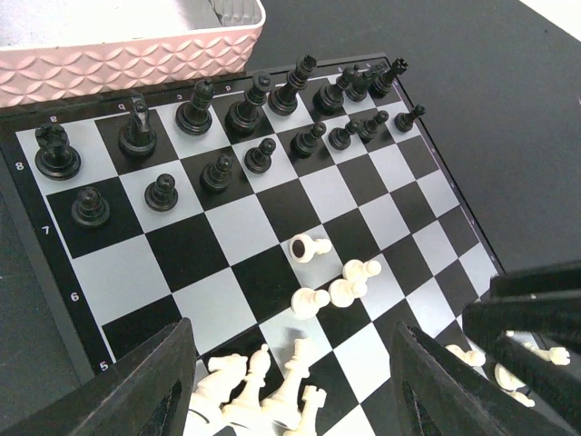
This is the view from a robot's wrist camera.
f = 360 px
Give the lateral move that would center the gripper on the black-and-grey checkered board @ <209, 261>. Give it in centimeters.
left: 4.3 cm
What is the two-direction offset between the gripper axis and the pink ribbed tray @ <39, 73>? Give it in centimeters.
left: 11.2 cm and up: 6.3 cm
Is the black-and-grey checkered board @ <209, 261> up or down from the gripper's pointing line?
down
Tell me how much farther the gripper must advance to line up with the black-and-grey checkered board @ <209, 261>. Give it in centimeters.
approximately 8.0 cm
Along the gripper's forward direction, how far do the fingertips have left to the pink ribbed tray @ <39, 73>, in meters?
approximately 0.093 m
